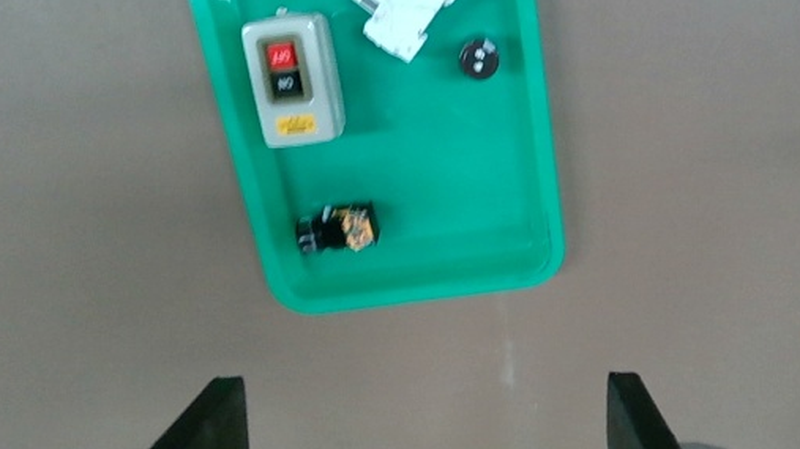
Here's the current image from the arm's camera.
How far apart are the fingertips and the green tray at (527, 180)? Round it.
38 centimetres.
